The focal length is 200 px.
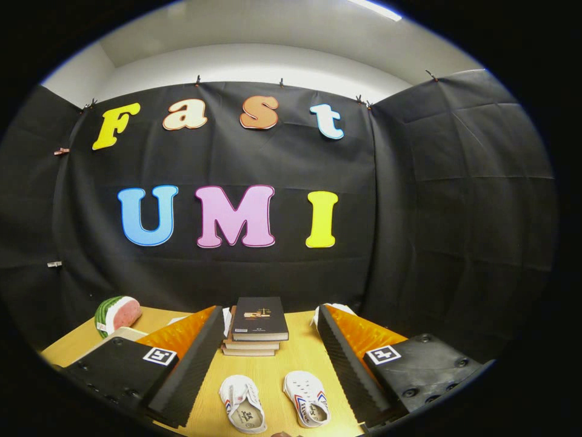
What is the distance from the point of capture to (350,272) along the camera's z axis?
3.362 feet

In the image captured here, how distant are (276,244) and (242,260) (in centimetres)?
17.7

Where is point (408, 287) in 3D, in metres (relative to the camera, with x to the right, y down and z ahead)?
(0.647, 0.415, 0.885)

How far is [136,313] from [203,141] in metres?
0.92

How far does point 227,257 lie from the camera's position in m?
0.84

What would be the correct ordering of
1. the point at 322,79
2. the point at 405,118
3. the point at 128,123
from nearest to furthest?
1. the point at 128,123
2. the point at 405,118
3. the point at 322,79

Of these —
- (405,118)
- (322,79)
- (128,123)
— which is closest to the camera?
(128,123)

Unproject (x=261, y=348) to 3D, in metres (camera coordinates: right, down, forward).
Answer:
(-0.076, 0.425, 0.451)

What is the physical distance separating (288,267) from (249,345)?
50.6cm

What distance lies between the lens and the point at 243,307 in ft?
1.98

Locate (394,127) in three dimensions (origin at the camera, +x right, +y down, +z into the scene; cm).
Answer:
(65.2, -64.3, 98.6)

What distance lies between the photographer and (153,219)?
747 mm

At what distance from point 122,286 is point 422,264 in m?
1.53

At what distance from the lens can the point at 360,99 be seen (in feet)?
3.46

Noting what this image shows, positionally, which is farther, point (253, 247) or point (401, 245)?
point (401, 245)

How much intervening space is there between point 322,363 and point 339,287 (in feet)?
2.01

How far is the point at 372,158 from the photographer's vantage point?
1080mm

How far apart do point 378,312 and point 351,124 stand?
1277 mm

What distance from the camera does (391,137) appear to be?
1.03 m

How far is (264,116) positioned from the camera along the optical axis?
2.840ft

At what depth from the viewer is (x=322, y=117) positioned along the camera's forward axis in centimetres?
96.7

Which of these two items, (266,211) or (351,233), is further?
(351,233)

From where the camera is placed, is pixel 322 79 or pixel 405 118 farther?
pixel 322 79
